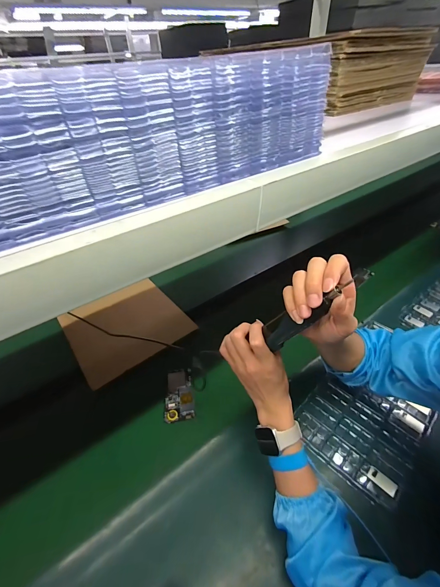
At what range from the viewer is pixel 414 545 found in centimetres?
41.3

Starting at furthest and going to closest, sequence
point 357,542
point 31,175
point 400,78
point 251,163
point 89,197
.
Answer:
point 400,78 > point 357,542 > point 251,163 > point 89,197 > point 31,175

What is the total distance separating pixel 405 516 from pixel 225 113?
620 mm

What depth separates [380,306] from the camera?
2.402 feet

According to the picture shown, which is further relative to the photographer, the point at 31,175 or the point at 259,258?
the point at 259,258

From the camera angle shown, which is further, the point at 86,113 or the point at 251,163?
the point at 251,163

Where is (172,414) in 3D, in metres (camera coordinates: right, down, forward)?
(-0.101, 0.255, 0.576)

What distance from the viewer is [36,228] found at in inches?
8.21

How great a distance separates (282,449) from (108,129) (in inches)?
16.61

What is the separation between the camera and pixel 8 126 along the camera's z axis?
174mm

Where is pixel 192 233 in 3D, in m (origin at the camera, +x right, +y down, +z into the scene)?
(-0.026, -0.057, 0.257)

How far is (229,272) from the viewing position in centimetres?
112.3

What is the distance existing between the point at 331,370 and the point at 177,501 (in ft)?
1.193

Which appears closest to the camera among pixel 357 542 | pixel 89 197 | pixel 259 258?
pixel 89 197

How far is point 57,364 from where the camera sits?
954 mm

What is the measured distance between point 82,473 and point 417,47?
1109 millimetres

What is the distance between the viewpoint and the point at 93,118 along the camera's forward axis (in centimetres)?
19.7

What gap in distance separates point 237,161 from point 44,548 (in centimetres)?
66.6

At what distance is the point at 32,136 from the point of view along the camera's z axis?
0.182m

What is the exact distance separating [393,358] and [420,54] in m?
0.671

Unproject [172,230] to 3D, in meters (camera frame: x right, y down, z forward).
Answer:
(-0.042, -0.055, 0.242)

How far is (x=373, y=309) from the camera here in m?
0.736

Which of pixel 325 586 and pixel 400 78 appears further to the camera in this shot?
pixel 400 78
